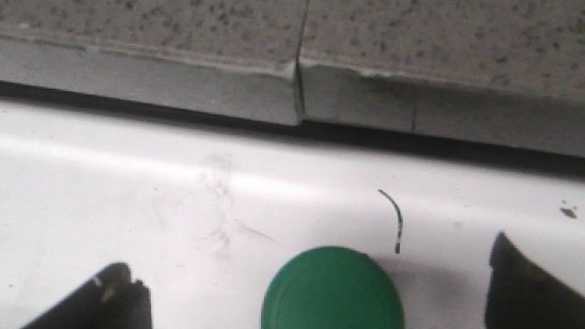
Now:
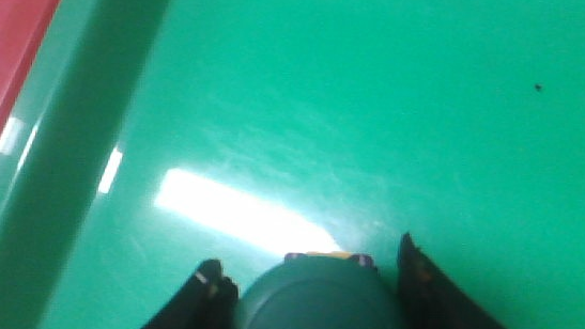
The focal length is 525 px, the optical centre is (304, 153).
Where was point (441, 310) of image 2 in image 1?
on the gripper
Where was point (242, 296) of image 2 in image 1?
on the gripper
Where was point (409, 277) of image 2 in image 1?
on the gripper
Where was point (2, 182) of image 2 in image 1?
out of view
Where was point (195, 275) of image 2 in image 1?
on the gripper
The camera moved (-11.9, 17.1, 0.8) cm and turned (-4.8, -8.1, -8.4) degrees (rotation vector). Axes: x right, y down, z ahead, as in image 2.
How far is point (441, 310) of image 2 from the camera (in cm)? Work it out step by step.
Same point in image 1: it moves with the camera, so can't triangulate
Depth by eye ≈ 8.6 cm
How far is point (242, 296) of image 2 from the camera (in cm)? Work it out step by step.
Same point in image 1: it moves with the camera, so can't triangulate
Depth by eye ≈ 9.4 cm
